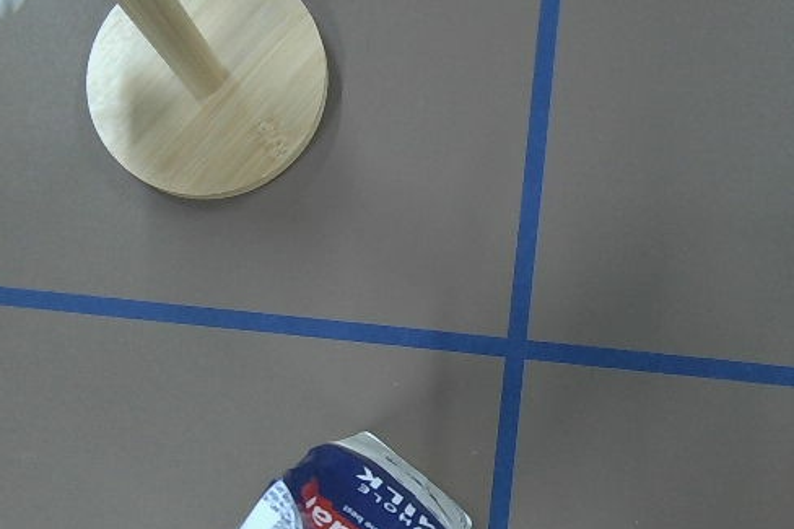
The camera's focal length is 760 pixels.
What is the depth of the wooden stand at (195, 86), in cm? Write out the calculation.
Physical size ≈ 12.6 cm
Opposite edges: (87, 86), (326, 86)
Size in the image = 326 − 87 = 239 px
Depth = focal length × physical size / size in the image = 760 × 12.6 / 239 = 40.1 cm
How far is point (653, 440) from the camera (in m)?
0.38
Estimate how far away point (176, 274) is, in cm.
40.0
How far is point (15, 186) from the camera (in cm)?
40.8
